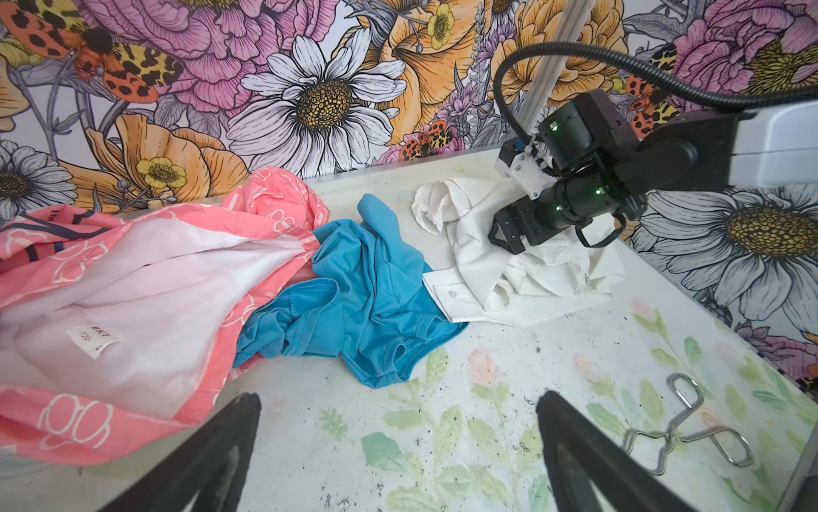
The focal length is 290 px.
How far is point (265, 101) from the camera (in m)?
0.476
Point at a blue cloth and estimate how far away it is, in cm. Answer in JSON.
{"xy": [364, 313], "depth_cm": 34.8}
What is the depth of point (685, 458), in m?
0.353
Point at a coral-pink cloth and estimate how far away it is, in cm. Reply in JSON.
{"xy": [171, 276], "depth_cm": 26.8}
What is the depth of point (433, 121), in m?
0.673
